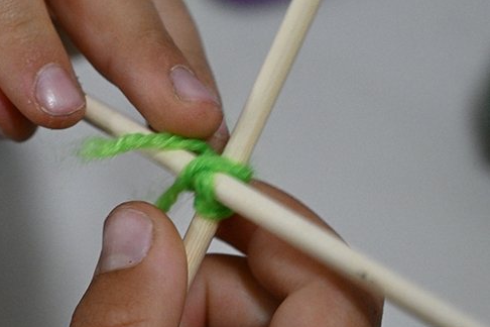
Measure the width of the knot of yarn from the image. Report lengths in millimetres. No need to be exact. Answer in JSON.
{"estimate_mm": 13}

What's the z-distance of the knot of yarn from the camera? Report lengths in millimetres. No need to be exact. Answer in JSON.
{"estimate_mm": 175}

